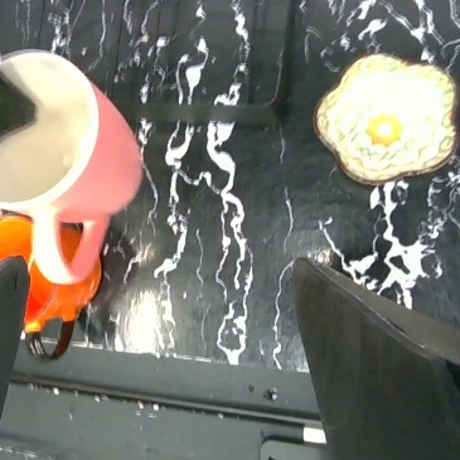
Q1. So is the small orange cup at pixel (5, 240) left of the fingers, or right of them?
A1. Left for the small orange cup at pixel (5, 240).

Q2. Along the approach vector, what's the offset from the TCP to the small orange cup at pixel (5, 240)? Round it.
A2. 0.16 metres from the fingertips.

